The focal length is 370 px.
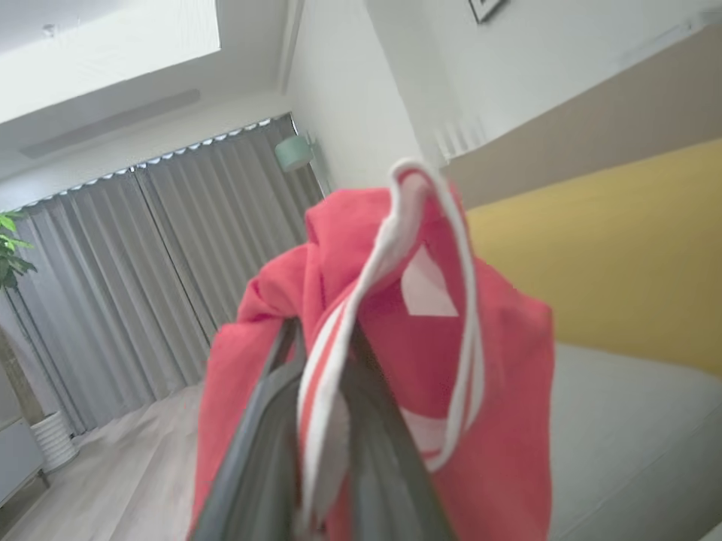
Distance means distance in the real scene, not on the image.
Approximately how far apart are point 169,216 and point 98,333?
4.088 feet

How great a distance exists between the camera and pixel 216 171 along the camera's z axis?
11.128 feet

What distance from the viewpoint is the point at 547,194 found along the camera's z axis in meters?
1.006

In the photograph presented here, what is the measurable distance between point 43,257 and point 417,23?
3.445 metres

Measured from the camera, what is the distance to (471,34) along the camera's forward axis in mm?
1651

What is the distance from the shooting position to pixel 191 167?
10.925ft

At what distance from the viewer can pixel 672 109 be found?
0.874 m

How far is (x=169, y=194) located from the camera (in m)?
3.261

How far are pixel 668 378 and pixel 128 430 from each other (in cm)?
318.8

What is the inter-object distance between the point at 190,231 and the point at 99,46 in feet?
5.108

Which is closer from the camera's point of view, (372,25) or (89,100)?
(372,25)

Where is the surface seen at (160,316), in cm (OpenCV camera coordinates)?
(-184.4, 42.8, 318.1)

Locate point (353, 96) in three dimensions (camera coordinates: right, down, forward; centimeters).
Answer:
(-4.6, -105.0, 226.7)

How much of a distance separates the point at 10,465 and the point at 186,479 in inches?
45.80

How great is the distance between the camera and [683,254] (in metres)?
0.668

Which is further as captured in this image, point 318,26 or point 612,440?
point 318,26

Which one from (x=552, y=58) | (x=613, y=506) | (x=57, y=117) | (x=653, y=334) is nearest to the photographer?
(x=613, y=506)

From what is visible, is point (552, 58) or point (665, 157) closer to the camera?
point (665, 157)

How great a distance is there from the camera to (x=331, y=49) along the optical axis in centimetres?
228.3

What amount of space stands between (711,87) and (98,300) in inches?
152.04

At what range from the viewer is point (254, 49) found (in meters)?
2.906

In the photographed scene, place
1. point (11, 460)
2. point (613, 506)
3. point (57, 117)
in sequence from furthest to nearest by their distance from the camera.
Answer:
point (57, 117), point (11, 460), point (613, 506)

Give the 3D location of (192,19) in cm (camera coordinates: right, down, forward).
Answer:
(-109.5, -164.2, 231.1)
